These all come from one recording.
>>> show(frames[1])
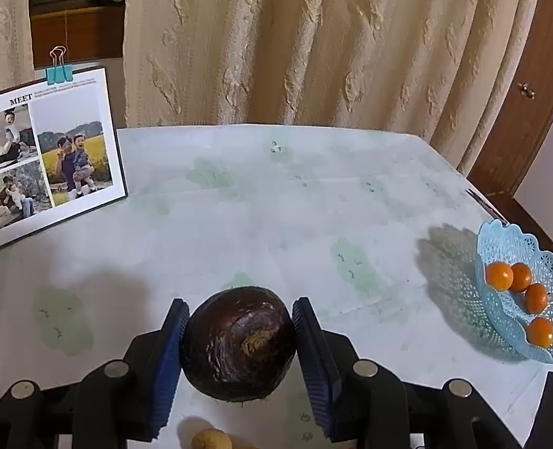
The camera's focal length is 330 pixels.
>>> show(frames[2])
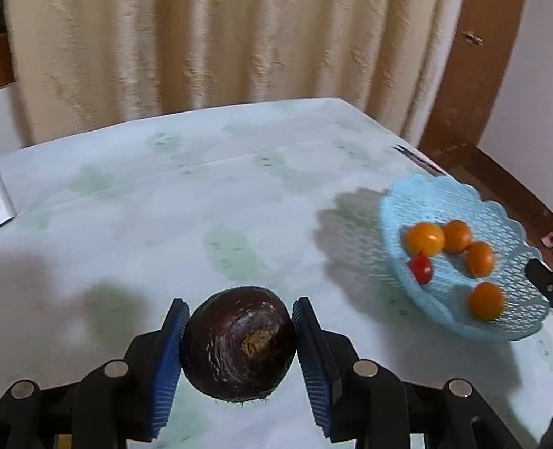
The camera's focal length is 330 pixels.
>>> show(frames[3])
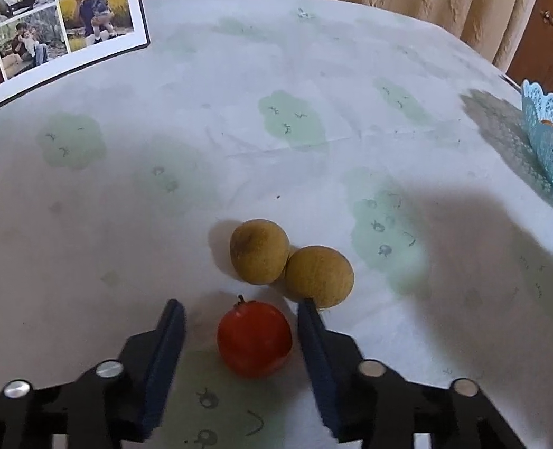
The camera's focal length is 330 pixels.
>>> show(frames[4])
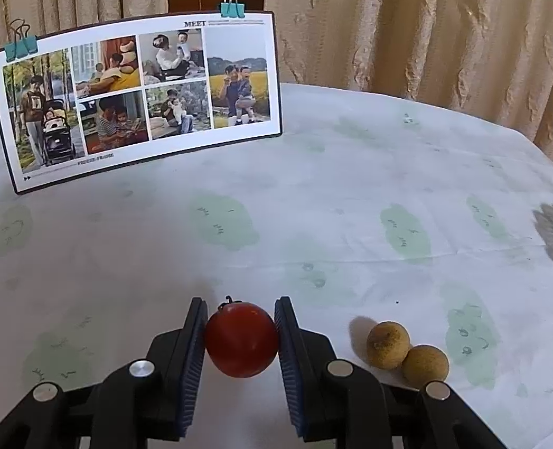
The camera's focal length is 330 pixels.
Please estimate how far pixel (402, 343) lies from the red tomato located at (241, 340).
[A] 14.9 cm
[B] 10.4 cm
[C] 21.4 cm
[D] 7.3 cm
[B]

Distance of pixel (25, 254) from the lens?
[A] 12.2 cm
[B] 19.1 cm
[B]

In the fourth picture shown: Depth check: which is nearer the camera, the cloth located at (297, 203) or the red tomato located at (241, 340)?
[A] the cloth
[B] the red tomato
[B]

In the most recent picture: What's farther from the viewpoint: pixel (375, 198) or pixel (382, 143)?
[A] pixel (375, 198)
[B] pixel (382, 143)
[B]

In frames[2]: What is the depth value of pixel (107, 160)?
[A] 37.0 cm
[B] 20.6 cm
[A]

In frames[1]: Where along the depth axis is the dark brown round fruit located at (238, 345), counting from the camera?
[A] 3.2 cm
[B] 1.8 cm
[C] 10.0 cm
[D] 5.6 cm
[C]

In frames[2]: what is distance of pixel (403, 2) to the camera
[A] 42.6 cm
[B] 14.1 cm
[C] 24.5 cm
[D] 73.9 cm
[D]

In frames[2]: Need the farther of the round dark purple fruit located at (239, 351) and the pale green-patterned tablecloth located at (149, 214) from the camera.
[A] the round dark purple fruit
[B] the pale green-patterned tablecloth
[B]

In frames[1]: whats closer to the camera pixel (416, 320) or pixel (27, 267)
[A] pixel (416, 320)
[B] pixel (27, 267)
[B]

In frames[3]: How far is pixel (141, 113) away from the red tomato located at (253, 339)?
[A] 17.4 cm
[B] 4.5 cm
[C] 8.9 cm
[A]

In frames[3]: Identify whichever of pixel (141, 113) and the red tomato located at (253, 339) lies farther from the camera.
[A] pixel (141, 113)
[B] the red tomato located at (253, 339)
[A]

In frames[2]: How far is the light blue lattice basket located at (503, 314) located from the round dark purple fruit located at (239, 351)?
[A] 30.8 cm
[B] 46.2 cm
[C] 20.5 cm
[A]

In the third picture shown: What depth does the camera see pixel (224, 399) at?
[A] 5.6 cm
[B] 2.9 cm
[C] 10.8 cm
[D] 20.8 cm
[C]

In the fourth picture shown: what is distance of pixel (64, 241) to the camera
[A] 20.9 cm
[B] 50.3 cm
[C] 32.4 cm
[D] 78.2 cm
[A]

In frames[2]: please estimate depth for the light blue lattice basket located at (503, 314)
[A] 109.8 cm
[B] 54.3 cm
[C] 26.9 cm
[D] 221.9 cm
[C]

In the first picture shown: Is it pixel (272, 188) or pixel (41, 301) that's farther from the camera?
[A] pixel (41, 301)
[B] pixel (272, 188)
[B]

